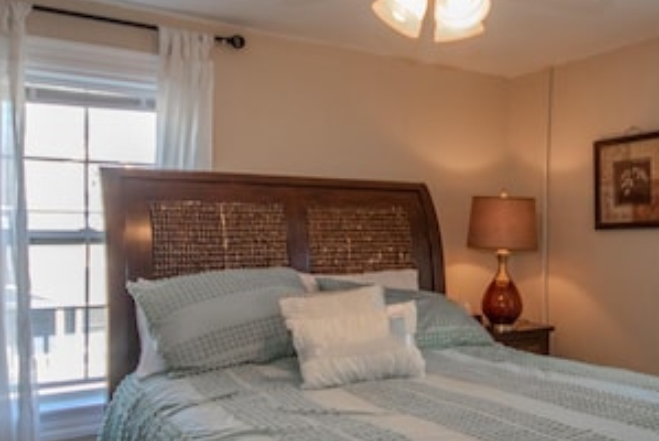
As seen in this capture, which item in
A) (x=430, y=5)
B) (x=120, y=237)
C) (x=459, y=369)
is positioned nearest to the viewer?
(x=430, y=5)

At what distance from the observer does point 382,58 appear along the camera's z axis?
3.81 metres

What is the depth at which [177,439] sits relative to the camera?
1.91 m

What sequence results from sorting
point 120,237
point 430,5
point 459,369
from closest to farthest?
point 430,5 → point 459,369 → point 120,237

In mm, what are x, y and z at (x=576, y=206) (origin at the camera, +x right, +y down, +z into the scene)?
(1437, -85, 3722)

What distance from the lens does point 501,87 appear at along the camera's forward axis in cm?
419

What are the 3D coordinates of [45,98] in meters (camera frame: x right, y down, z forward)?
(-1.23, -0.55, 3.17)

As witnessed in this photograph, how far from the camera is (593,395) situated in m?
1.99

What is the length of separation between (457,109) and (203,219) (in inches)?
68.8

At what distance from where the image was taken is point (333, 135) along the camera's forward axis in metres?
3.67

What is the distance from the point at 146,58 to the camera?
320 centimetres

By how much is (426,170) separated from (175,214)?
5.04 ft

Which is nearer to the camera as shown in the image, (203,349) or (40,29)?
(203,349)

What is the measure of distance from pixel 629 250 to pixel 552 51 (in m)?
1.19

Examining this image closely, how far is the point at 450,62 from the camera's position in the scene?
13.0 ft

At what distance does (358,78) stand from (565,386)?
7.17 feet

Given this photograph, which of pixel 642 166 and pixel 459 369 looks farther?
pixel 642 166

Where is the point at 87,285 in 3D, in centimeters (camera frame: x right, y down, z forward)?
(-108, 29, 326)

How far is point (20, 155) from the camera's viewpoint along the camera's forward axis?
2.92 meters

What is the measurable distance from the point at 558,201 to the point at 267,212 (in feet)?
5.72

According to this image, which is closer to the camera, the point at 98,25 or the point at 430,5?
the point at 430,5

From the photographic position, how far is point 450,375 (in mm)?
2372

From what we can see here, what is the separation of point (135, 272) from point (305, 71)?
1.36 metres
